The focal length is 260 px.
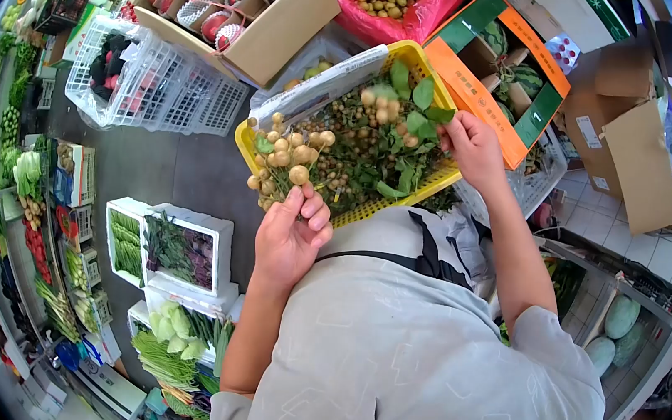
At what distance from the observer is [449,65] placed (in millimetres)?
545

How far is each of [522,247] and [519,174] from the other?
0.792 meters

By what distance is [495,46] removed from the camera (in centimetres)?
55.3

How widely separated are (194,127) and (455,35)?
1186 mm

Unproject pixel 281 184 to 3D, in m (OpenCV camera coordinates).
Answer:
(-0.071, -0.033, 0.328)

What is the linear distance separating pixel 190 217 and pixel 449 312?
1483 millimetres

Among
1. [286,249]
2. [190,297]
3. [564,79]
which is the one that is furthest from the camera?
[190,297]

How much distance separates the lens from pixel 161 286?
1.357m

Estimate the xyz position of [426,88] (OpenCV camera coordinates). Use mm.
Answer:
(133, -177, 328)

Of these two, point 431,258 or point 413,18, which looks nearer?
point 431,258

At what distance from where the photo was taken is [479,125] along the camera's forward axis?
30.6cm

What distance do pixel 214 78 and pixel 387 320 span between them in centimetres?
120.0

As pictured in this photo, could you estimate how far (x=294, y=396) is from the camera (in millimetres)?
196

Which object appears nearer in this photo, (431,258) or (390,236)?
(431,258)

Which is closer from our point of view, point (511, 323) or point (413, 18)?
point (511, 323)

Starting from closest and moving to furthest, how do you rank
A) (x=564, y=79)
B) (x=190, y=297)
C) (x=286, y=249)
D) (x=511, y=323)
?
(x=286, y=249) < (x=511, y=323) < (x=564, y=79) < (x=190, y=297)

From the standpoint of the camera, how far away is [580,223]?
2.970ft

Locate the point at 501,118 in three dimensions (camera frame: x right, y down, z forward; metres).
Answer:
(0.458, -0.251, 0.567)

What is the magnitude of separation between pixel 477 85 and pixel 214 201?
153.8 cm

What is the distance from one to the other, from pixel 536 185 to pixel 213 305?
5.930ft

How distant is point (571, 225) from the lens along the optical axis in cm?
92.9

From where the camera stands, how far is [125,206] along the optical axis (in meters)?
1.329

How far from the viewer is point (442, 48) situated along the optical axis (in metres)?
0.533
